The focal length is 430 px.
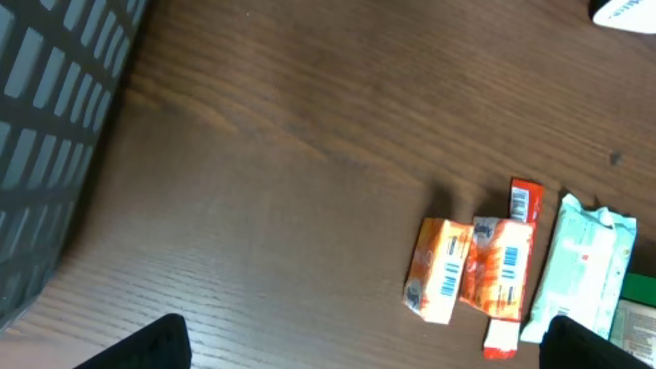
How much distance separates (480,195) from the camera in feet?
1.209

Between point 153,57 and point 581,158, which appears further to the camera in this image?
point 581,158

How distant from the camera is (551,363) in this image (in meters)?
0.087

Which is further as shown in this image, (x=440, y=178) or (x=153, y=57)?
(x=440, y=178)

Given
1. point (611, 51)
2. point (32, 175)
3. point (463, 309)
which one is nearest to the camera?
point (32, 175)

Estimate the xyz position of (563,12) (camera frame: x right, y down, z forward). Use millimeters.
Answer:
(222, -161, 386)

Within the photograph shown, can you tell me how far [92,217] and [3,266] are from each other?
11.7cm

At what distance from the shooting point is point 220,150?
0.340 meters

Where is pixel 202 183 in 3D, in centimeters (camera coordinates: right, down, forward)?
(-9.5, 0.0, 33.7)

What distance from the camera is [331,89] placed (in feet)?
1.159

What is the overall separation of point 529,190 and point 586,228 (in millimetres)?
59

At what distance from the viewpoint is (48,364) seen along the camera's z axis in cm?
31.9

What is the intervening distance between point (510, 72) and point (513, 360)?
0.258 meters

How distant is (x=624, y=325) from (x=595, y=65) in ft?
0.785

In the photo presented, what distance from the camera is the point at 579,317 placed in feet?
1.170

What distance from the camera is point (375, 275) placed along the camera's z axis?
0.353m

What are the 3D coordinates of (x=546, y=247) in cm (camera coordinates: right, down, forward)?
(19.9, 5.7, 37.5)

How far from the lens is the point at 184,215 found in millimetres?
335

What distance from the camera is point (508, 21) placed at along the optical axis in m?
0.378

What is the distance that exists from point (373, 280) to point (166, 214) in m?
0.169

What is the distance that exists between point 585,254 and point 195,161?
0.335 m

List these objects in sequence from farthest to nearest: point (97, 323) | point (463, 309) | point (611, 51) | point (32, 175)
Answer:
point (611, 51), point (463, 309), point (97, 323), point (32, 175)

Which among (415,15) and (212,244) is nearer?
(212,244)
